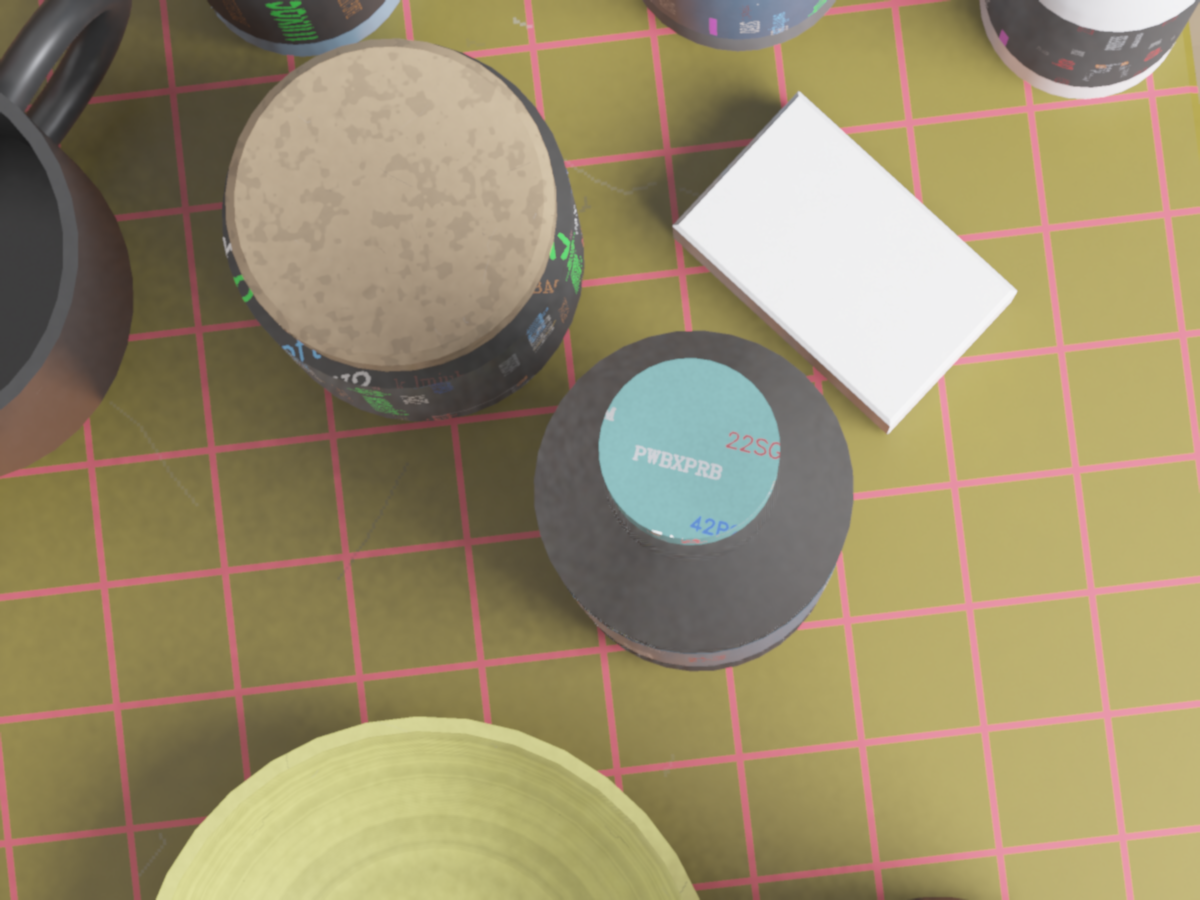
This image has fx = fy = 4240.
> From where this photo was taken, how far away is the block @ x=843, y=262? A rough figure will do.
It's roughly 913mm from the lens.
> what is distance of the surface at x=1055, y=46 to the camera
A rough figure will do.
Close to 884mm.
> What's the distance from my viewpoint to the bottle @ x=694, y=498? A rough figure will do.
Estimated at 700mm.
